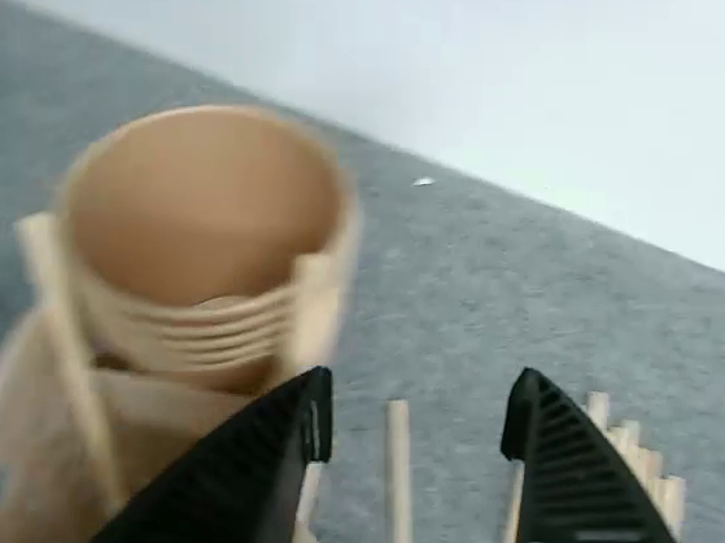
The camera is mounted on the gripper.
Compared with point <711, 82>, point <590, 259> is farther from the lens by 68 mm.
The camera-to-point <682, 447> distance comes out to 323 mm.
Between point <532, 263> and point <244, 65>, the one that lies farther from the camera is point <244, 65>.
